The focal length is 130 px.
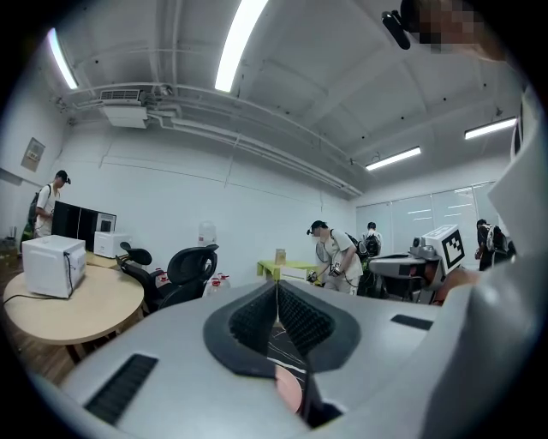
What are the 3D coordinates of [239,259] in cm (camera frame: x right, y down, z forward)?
(-60.8, 70.4, 216.1)

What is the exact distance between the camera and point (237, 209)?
2.26m

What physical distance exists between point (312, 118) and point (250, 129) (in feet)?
4.36

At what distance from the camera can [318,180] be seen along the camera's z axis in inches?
131.85

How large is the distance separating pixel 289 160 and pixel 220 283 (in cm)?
243.1

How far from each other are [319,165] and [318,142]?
0.57 metres

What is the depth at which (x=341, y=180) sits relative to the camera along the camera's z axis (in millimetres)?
2928

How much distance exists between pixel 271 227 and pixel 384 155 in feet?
11.76

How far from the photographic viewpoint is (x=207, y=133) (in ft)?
5.66

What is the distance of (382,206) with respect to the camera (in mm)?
2961

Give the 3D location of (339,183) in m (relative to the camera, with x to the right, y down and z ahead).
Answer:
(1.709, -0.922, 3.119)

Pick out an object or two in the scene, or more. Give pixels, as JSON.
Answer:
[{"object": "pink bowl", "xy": [289, 392]}]

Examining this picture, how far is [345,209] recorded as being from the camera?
3.78m

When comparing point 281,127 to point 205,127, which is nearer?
point 205,127

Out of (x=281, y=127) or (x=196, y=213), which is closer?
(x=196, y=213)

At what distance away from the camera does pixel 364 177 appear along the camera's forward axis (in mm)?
3552

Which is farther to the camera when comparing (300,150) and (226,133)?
(300,150)

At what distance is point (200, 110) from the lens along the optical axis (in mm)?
1722
